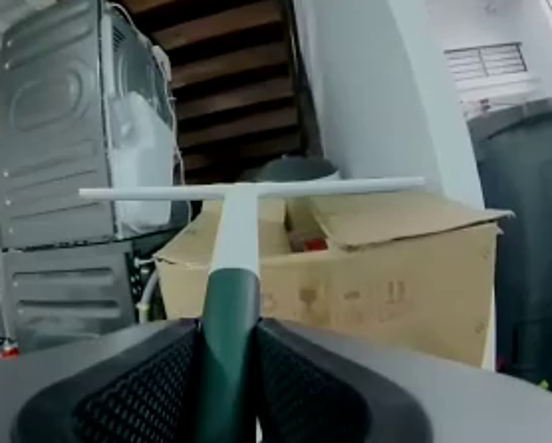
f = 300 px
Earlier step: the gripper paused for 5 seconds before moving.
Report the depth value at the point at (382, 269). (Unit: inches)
It's roughly 16.2 inches from the lens.
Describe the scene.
A T-shaped object with a dark green lower part and a white top stands upright in the foreground between two black textured gripper fingers. Behind it is an open cardboard box with printed symbols, next to a white wall. A grey metal appliance is on the left, wooden slats rise at the back, and a large dark grey container is on the right.
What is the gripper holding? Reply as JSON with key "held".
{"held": "T-shaped object with a dark green lower part and white top"}
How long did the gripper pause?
The gripper paused for 5 seconds.
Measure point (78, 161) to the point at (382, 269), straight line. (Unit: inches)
About 31.4 inches, straight-line.
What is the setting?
It looks like a cluttered storage or utility area beside a white wall.
